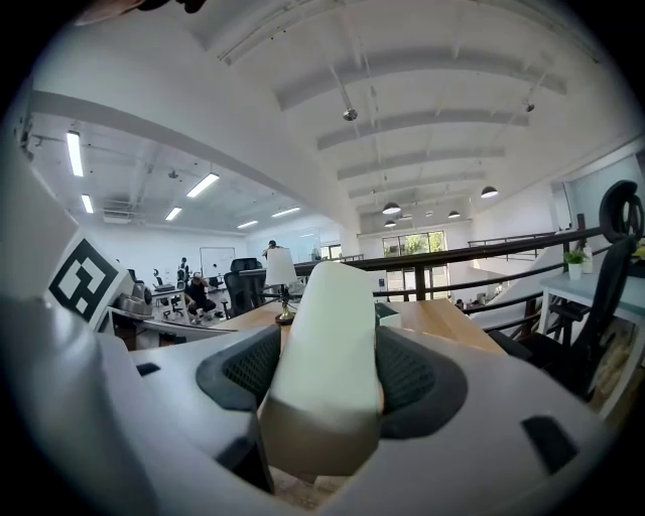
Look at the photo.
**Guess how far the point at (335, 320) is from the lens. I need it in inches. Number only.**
3.7

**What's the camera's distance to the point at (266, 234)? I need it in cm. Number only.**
613.0

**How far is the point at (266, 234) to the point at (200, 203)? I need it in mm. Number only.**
2796

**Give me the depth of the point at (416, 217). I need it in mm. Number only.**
5481

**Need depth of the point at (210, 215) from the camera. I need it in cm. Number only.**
468.4

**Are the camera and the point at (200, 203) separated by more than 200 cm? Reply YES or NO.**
YES

